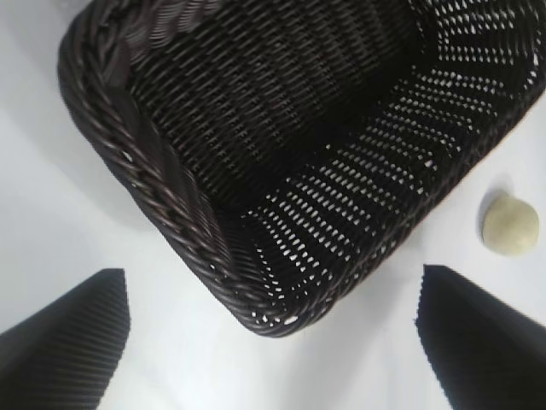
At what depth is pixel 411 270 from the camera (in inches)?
21.13

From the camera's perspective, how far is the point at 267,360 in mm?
418

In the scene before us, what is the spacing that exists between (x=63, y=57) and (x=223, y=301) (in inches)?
5.73

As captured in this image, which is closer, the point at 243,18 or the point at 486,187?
the point at 243,18

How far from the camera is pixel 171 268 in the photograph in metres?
0.330

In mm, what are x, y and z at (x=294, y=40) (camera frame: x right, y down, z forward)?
(13, -120, 344)

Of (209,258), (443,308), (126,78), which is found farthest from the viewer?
(126,78)

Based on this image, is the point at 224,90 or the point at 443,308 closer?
the point at 443,308

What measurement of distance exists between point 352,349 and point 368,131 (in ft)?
0.855

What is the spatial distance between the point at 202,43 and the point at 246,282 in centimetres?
16.7

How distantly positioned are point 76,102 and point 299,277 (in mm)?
171

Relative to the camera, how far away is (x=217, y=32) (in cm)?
31.3

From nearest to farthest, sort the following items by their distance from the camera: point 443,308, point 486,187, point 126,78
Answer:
point 443,308 < point 126,78 < point 486,187

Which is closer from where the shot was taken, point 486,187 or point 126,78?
point 126,78

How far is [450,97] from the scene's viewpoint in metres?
0.390

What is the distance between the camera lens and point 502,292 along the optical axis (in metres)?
0.654

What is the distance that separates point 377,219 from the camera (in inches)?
12.14

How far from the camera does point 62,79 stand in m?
0.197

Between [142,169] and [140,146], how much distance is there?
0.012 m

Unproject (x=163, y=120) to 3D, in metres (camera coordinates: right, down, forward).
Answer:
(-0.079, -0.051, 0.303)

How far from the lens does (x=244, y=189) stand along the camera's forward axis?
0.345 meters

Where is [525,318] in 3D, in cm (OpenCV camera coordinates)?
(5.2, 2.6, 9.3)

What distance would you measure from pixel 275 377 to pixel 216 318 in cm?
11.7
